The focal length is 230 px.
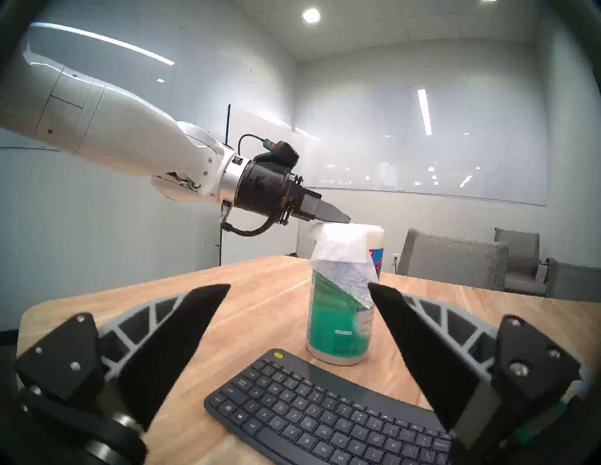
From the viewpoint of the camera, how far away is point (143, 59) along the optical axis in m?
1.428

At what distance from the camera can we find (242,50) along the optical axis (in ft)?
7.268

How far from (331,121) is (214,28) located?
169.0 cm

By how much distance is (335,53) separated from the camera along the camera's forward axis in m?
2.818

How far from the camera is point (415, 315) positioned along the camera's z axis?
0.076 m

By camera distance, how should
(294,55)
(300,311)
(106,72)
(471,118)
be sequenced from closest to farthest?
1. (300,311)
2. (106,72)
3. (471,118)
4. (294,55)

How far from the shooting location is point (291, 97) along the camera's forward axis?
305.5 cm

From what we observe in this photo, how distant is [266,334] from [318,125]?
3.035 m

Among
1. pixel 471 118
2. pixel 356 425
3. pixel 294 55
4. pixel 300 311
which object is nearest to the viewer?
pixel 356 425

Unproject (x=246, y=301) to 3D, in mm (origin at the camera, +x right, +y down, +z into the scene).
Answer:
(-122, 179, 537)

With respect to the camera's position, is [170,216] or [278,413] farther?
[170,216]

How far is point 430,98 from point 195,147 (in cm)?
285.0

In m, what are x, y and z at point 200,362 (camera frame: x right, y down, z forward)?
(-0.140, 0.199, 0.307)

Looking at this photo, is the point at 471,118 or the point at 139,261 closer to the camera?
the point at 139,261

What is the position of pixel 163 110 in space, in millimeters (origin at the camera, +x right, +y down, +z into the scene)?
(-1058, -926, 1662)

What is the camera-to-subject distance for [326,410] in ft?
0.732

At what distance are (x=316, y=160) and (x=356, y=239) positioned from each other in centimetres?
287.2

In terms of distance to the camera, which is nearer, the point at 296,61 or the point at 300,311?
the point at 300,311

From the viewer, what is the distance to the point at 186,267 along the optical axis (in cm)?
199.9

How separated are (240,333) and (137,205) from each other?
5.467 feet

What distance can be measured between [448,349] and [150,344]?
0.089 m

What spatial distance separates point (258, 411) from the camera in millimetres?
219

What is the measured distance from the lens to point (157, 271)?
5.817ft
